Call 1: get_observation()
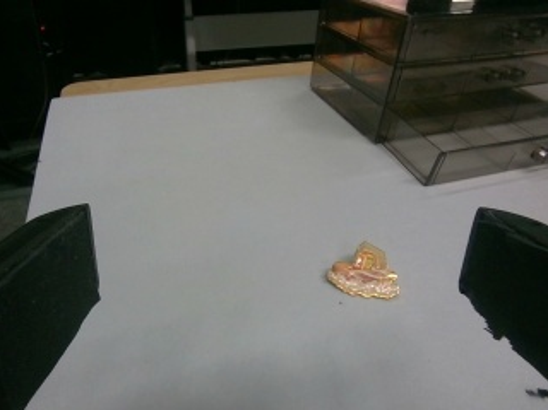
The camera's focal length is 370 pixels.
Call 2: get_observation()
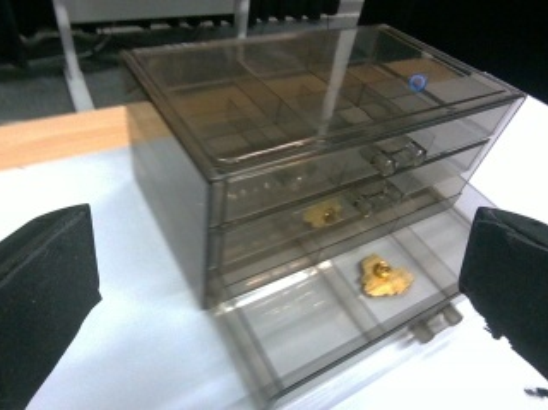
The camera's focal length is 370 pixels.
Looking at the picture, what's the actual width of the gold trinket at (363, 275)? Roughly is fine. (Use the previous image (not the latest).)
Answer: 4 centimetres
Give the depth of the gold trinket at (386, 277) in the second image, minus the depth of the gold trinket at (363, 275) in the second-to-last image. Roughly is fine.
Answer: 4 centimetres
